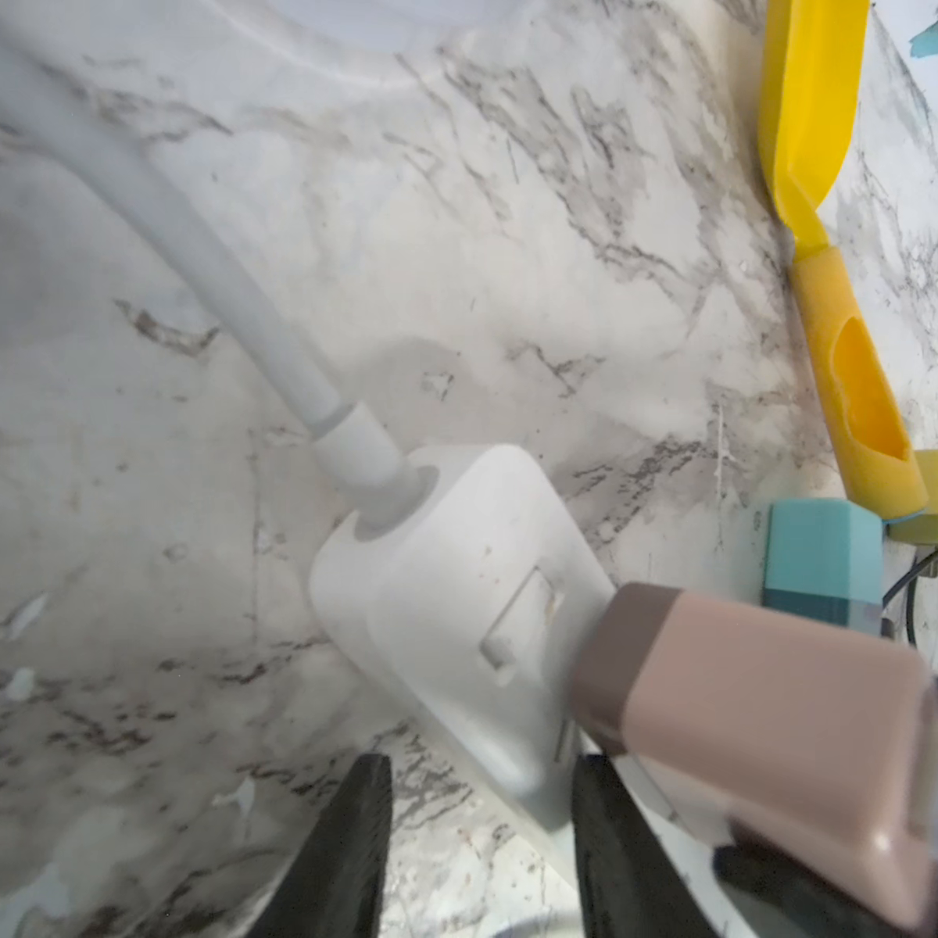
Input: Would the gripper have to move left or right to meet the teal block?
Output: right
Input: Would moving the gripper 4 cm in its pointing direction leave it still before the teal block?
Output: yep
